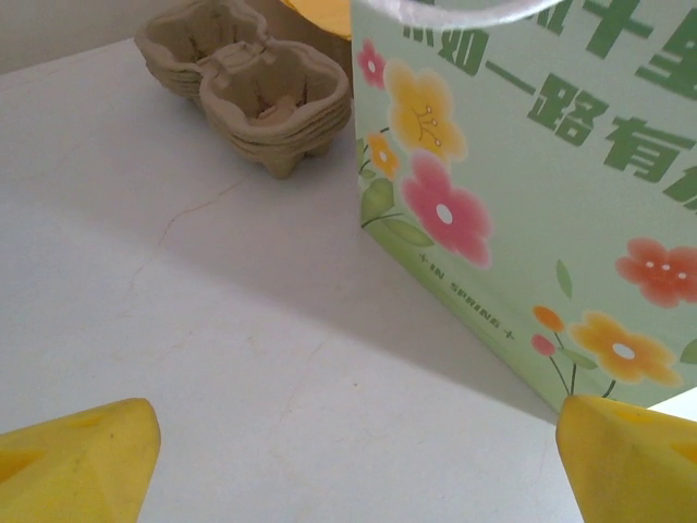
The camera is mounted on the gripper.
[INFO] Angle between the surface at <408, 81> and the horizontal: 87 deg
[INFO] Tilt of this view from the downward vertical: 33 deg
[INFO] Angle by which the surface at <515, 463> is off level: 0 deg
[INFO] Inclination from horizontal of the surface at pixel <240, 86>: 68 deg
